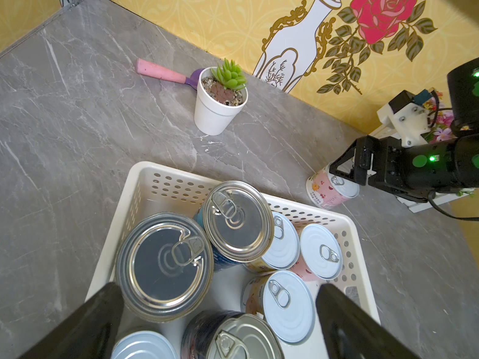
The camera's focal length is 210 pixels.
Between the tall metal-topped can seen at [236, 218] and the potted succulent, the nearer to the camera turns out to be the tall metal-topped can.
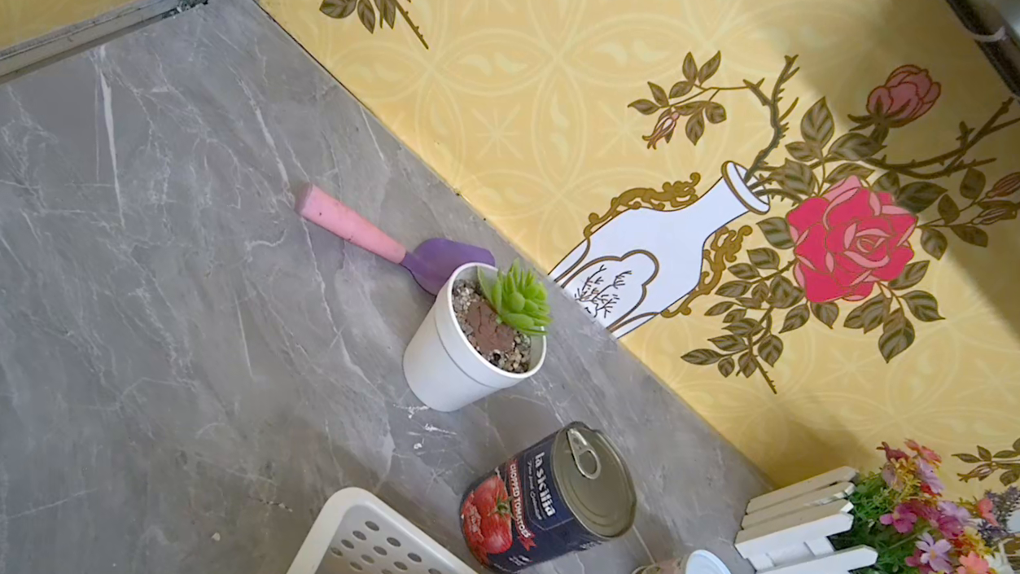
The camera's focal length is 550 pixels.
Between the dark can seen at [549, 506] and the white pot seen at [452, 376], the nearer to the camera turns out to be the dark can.
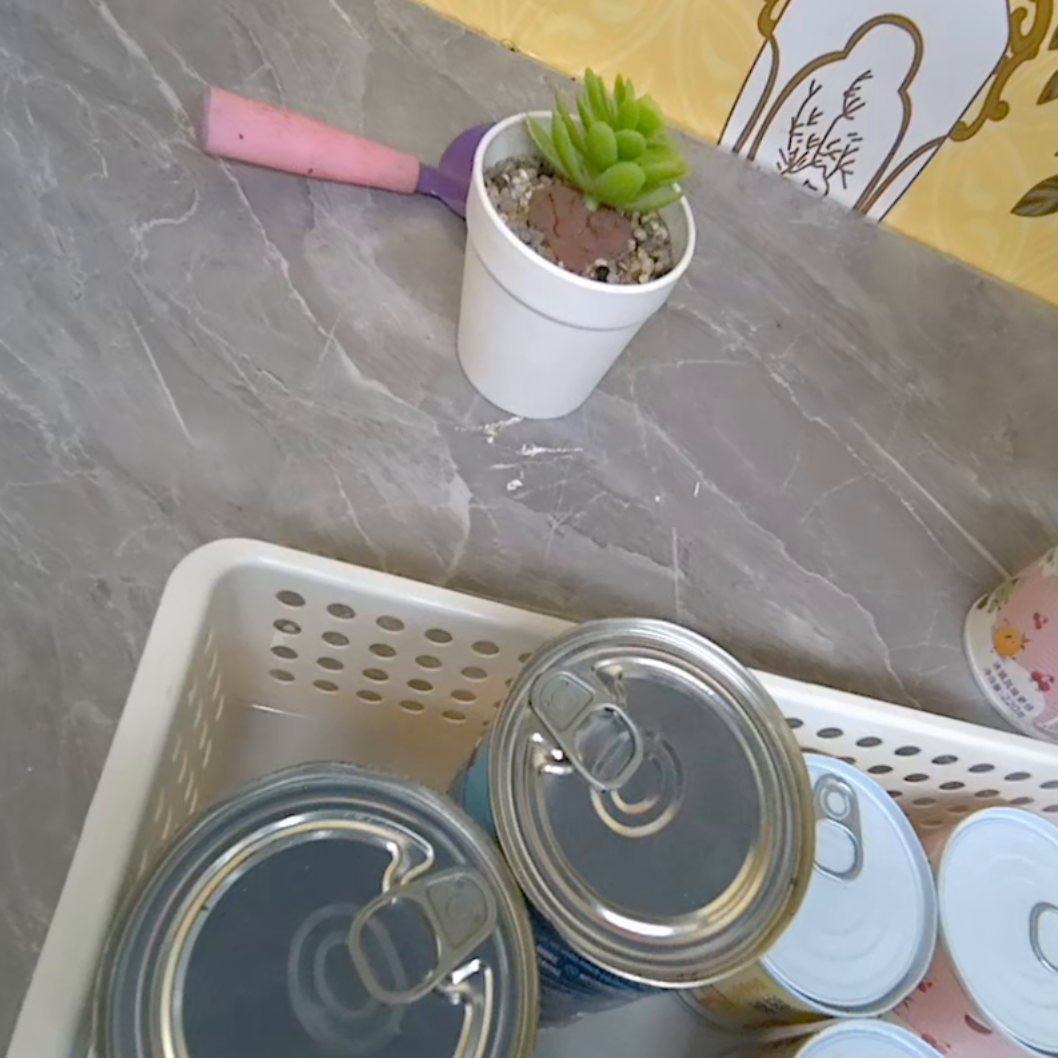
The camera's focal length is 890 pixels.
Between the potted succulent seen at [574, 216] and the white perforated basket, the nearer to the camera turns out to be the white perforated basket.
